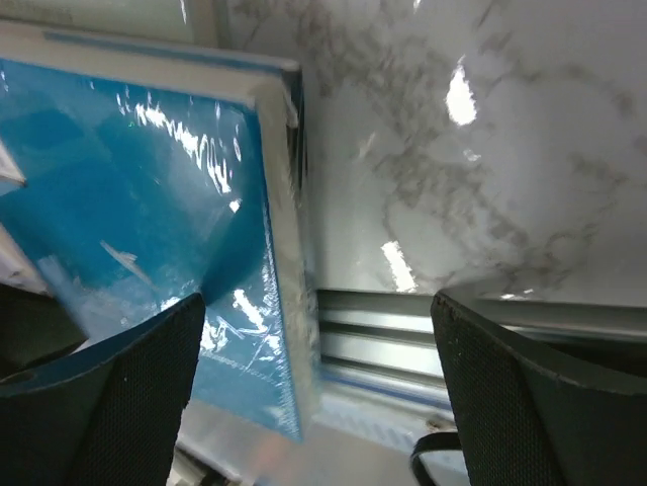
Estimate depth: point column 177, row 79. (in inches) Format: JSON
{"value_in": 3.6}
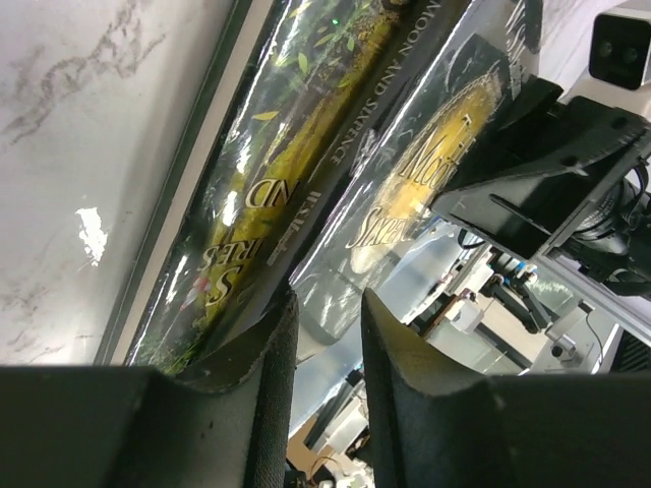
Estimate depth: point column 216, row 368. (in inches) Format: JSON
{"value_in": 3.0}
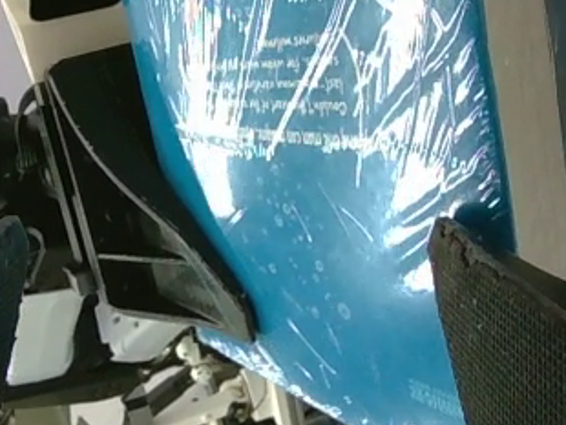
Estimate depth: point column 521, row 205. (in inches) Format: JSON
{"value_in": 5.6}
